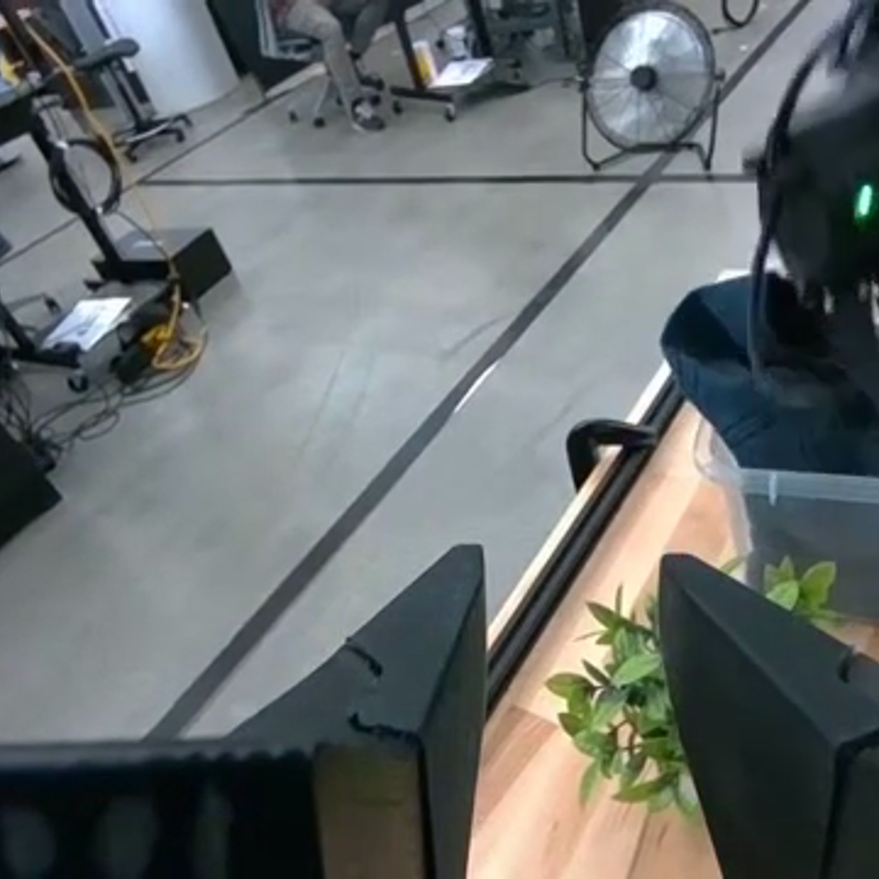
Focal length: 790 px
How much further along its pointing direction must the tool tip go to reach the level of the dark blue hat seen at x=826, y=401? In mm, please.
The dark blue hat seen at x=826, y=401 is 346mm ahead.
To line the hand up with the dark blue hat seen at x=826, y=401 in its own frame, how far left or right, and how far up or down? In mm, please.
You'd move 173mm to the right and 78mm down.
